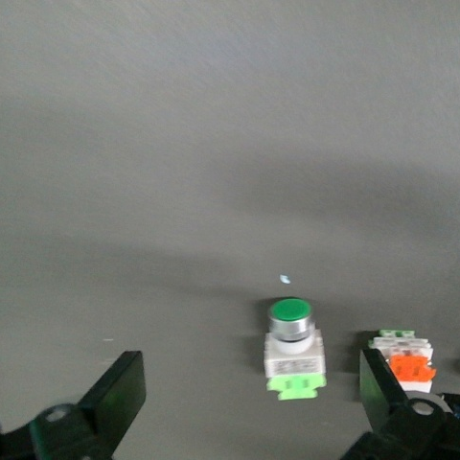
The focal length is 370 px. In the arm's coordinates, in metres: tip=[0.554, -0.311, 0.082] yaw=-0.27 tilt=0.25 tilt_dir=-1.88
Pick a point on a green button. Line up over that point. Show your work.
Green button: pixel (289, 309)
Going straight down, the gripper lands at: (262, 282)
Error right in the image ≈ 0.018 m
Error up in the image ≈ -0.012 m
Image right, in the arm's axes = (cos(yaw), sin(yaw)) = (cos(-0.27), sin(-0.27)) = (0.964, -0.267)
Image up, in the arm's axes = (-sin(yaw), cos(yaw)) = (0.267, 0.964)
Move = error right · image right + error up · image up = 0.018 · (0.964, -0.267) + (-0.012) · (0.267, 0.964) = (0.014, -0.016) m
Target = tip + move = (0.554, -0.311) + (0.014, -0.016) = (0.568, -0.327) m
Distance to move = √(0.014² + (-0.016)²) = 0.021 m
Lined up to begin with (within 0.02 m)? 0.021 ≥ 0.02, so no
